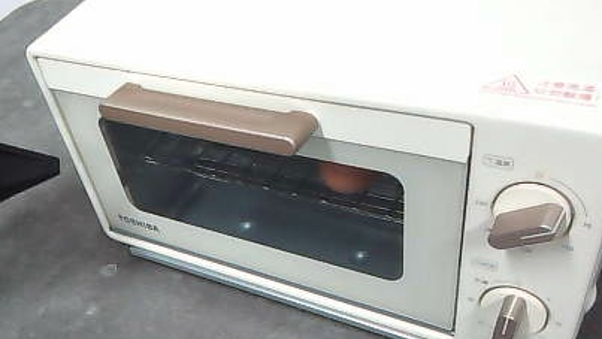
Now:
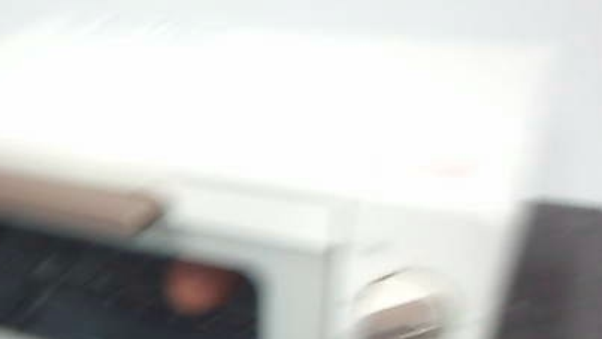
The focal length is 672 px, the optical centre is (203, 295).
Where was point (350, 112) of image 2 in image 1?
[495, 14]
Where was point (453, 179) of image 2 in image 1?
[584, 98]
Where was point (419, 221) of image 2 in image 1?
[547, 140]
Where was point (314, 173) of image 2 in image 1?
[453, 95]
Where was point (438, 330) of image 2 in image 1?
[559, 233]
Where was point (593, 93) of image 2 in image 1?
out of view
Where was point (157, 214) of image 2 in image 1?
[311, 130]
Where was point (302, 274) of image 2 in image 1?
[439, 179]
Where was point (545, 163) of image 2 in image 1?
out of view
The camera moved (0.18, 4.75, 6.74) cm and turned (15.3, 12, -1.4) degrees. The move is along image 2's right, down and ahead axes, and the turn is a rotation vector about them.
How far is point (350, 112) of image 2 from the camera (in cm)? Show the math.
In image 1: (495, 14)
Lens distortion: small
Corrected for the turn = (495, 14) rotated by (-15.3, -12, 1.4) degrees = (329, 224)
Parallax in y = 224 - 112 = 112 px
Pixels from centre = 224 - 295 = -71 px
Depth = (focal length * move down - pixels from centre * move ahead) / parallax = (672 * 4.75 - (-71) * 6.74) / 112 = (3192 - (-478.54)) / 112 = 3670.54 / 112 = 32.8 cm
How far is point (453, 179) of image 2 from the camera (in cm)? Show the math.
In image 1: (584, 98)
Lens distortion: small
Corrected for the turn = (584, 98) rotated by (-15.3, -12, 1.4) degrees = (407, 299)
Parallax in y = 299 - 179 = 120 px
Pixels from centre = 299 - 295 = 4 px
Depth = (focal length * move down - pixels from centre * move ahead) / parallax = (672 * 4.75 - 4 * 6.74) / 120 = (3192 - 26.96) / 120 = 3165.04 / 120 = 26.4 cm
